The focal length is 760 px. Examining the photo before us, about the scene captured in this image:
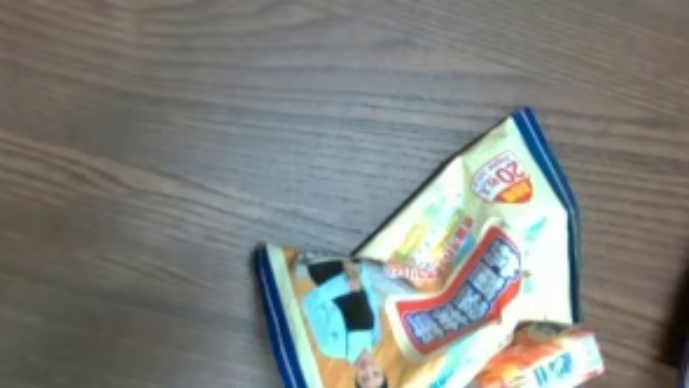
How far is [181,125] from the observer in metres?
0.447

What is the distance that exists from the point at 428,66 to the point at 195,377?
0.780ft

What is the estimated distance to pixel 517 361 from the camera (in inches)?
16.95

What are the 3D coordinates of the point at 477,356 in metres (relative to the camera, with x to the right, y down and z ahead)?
(0.070, 0.086, 0.407)

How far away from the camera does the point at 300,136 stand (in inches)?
18.18

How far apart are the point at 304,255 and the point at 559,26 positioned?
0.746 feet

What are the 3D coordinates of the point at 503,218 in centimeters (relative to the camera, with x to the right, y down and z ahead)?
(9.1, 1.4, 44.0)

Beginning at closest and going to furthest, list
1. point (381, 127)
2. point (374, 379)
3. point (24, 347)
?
point (374, 379)
point (24, 347)
point (381, 127)

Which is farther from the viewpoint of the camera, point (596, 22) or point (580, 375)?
point (596, 22)

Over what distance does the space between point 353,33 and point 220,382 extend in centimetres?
22.6

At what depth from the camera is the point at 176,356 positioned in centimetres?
44.1

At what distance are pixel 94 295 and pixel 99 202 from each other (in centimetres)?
5.4

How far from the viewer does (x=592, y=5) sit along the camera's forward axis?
0.506m

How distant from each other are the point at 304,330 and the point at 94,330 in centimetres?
12.5

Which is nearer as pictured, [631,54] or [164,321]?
[164,321]

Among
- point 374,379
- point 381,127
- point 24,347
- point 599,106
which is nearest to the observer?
point 374,379

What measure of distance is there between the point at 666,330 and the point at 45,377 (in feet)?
1.285

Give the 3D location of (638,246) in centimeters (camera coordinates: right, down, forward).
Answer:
(19.3, 3.5, 50.5)

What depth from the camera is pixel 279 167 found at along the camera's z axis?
1.503 feet

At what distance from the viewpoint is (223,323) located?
1.467 ft

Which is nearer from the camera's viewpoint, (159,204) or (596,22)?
(159,204)

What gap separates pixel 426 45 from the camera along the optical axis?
1.579 feet

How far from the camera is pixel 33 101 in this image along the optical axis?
1.411 feet
